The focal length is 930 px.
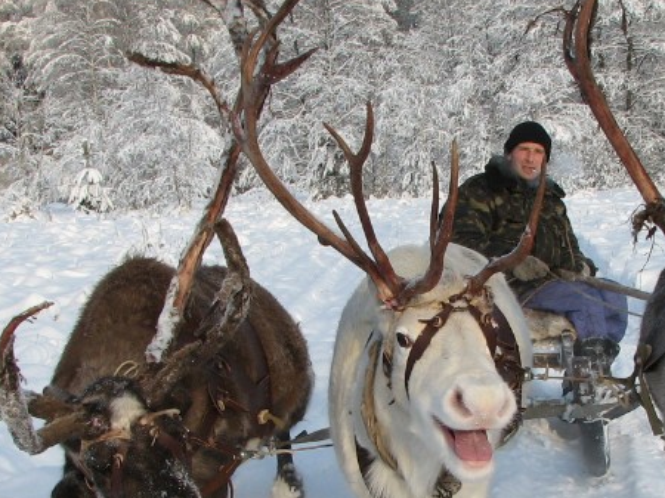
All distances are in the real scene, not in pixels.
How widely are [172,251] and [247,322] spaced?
10.7 meters

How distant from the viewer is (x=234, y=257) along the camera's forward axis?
4601 mm

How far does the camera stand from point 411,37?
3605cm

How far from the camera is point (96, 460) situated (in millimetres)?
4072

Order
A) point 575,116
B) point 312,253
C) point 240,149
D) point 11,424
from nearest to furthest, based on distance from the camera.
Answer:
point 11,424
point 240,149
point 312,253
point 575,116

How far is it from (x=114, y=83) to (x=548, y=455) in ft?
115

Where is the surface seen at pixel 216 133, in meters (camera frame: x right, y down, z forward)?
(-4.35, -4.32, 37.26)

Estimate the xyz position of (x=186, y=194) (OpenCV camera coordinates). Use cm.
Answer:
(-486, -177, 3280)

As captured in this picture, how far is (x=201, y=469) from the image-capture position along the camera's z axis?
14.8 feet

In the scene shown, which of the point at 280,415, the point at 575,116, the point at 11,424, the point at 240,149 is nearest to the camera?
the point at 11,424

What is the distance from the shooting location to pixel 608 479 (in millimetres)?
6111

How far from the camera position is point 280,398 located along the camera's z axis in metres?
5.83

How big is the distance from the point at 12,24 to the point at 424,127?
74.7ft

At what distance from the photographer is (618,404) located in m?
5.51

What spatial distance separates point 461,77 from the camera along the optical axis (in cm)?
3287

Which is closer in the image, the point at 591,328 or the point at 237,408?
the point at 237,408

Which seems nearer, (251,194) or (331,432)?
(331,432)

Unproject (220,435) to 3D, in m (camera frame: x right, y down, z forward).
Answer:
(-0.57, 0.96, 4.80)

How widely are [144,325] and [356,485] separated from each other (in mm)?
1546

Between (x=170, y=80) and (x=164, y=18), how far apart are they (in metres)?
2.58

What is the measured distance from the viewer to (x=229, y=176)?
15.6 feet

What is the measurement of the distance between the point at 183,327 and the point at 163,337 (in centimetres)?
31
